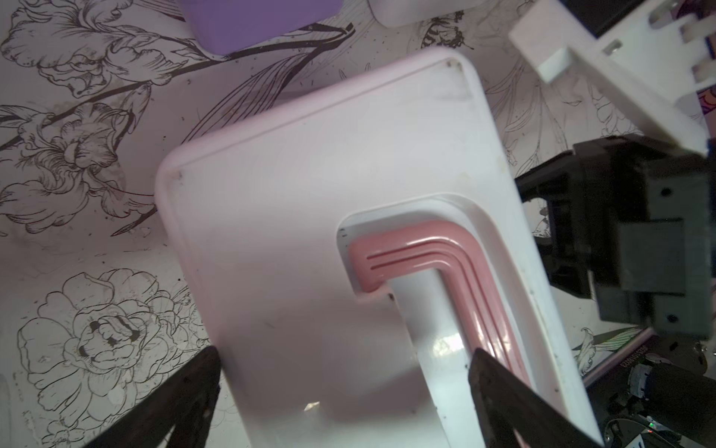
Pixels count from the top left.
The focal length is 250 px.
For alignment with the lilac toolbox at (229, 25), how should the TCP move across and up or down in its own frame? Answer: Left by 91 mm and up by 126 mm.
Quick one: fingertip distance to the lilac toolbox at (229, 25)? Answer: 234 mm.
